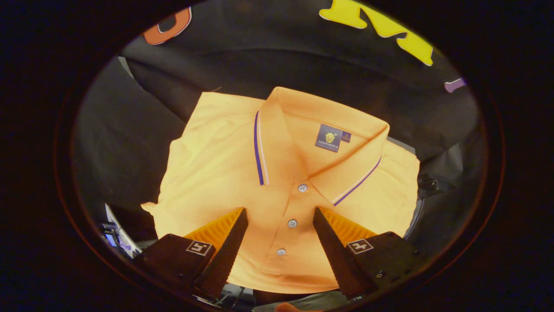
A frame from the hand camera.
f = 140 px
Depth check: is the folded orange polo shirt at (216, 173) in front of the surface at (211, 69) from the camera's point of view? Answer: Yes
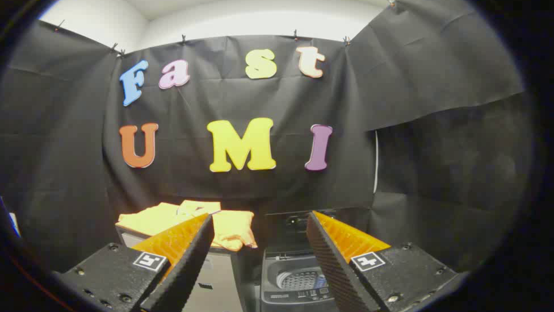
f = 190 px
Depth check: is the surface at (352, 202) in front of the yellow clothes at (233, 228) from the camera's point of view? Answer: No
